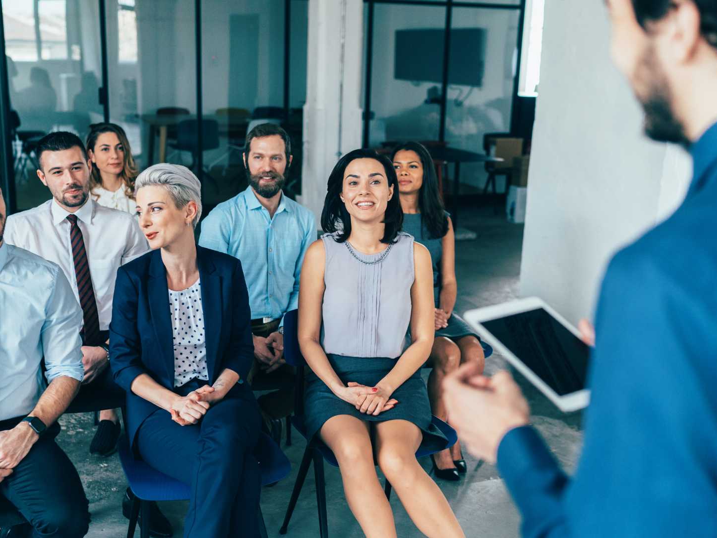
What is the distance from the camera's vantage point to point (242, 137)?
9.93 m

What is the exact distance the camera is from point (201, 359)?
2753 mm

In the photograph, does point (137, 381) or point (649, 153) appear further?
point (649, 153)

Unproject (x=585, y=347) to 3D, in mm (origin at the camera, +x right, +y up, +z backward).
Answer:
(420, -147, -1447)

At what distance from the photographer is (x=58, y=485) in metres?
2.26

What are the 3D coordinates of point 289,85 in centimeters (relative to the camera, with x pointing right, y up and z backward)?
(-90, 238, -988)

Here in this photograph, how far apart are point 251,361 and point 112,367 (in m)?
0.49

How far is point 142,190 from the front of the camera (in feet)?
9.04

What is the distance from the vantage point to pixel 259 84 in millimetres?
9805

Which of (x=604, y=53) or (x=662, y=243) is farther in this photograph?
(x=604, y=53)

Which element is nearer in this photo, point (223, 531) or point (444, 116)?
point (223, 531)

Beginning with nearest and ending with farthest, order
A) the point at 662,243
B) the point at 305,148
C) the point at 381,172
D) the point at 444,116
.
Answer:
the point at 662,243 → the point at 381,172 → the point at 305,148 → the point at 444,116

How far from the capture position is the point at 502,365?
4.93 m

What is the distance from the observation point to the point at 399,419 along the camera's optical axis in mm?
2744

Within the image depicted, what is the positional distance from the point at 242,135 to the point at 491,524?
7.65 meters

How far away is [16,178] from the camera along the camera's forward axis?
10.2 metres

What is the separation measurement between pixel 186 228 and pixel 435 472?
1579 mm

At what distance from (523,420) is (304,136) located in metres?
8.06

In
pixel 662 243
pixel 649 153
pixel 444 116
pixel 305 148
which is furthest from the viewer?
pixel 444 116

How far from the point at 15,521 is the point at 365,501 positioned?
1.07 metres

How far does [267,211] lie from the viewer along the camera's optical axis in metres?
3.65

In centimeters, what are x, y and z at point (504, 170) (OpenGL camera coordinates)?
(193, 131, -1024)

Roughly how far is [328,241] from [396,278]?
30cm
